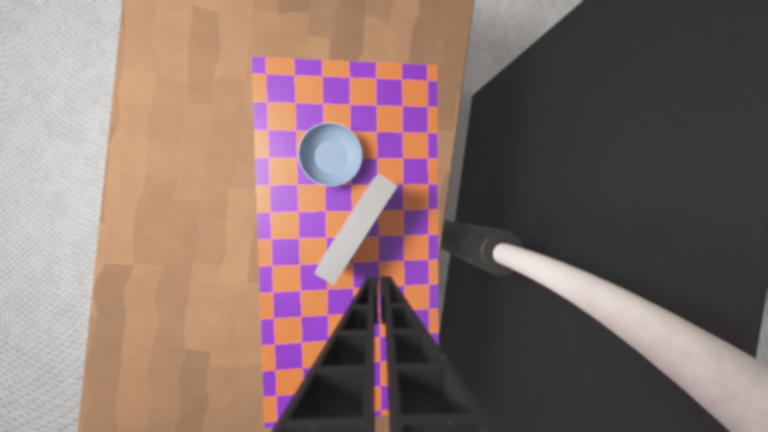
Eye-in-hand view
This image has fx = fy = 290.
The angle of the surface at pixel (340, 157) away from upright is 90°.
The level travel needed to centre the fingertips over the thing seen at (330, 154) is 12.9 cm.
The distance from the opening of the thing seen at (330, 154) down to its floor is 2.9 cm.
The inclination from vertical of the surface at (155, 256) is 90°.
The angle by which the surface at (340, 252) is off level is 0°.
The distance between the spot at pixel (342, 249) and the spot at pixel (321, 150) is 19.8 cm.
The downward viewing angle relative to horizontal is 82°.
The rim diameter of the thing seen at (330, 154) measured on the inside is 10.5 cm.
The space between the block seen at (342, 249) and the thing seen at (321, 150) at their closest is 3.1 cm.
